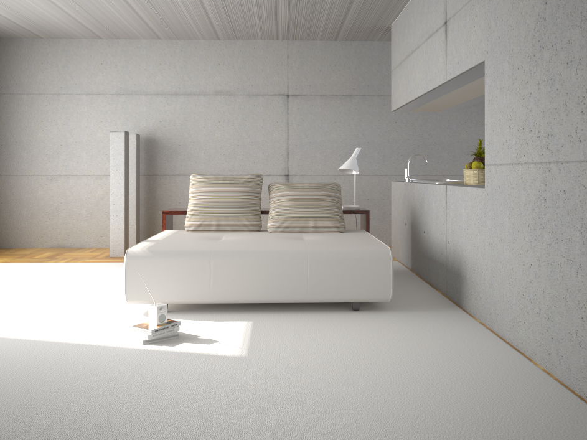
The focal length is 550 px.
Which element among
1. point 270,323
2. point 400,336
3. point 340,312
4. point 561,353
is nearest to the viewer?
point 561,353

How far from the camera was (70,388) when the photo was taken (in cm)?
298

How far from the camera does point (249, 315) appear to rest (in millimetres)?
4444

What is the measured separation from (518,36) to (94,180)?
6619mm

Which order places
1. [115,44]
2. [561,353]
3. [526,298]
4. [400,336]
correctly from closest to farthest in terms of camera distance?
[561,353]
[526,298]
[400,336]
[115,44]

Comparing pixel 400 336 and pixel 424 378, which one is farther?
pixel 400 336

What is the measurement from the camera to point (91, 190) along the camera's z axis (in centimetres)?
830

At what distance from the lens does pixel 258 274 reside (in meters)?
4.43

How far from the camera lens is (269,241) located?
4.94 meters

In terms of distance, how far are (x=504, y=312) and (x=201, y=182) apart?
3348mm

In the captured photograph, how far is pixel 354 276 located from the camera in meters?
4.45

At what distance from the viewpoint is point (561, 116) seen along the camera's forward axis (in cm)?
292

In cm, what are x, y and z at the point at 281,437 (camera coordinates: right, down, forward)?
(-5, 92, 243)

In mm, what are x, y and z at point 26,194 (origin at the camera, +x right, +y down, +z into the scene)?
(-4003, -387, 8287)

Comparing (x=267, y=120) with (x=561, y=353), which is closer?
(x=561, y=353)

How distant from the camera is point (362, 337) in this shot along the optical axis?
12.7 feet

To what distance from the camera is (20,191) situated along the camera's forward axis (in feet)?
27.2

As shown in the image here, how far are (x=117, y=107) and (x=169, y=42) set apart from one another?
4.10ft

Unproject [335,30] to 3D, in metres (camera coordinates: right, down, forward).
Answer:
(0.59, -2.67, 7.56)

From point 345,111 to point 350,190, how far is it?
122cm

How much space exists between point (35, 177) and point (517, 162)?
7.14 m

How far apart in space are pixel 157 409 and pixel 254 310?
192 centimetres

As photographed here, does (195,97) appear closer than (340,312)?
No
